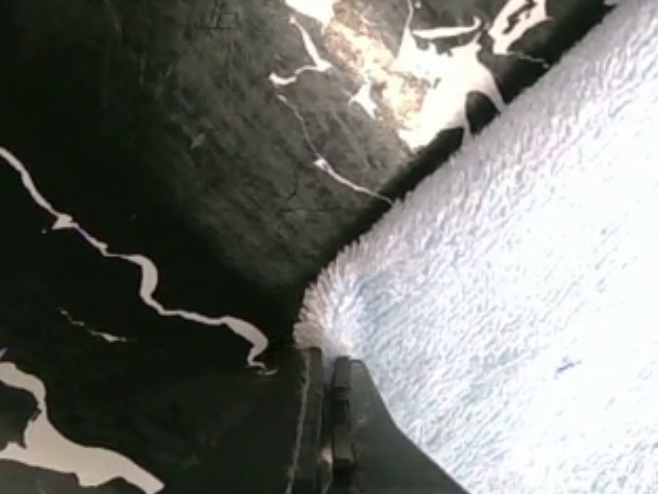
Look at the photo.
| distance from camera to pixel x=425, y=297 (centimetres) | 15.4 |
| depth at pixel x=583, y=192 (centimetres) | 15.3 |
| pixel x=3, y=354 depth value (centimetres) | 14.2 |
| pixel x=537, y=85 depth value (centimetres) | 14.9 |
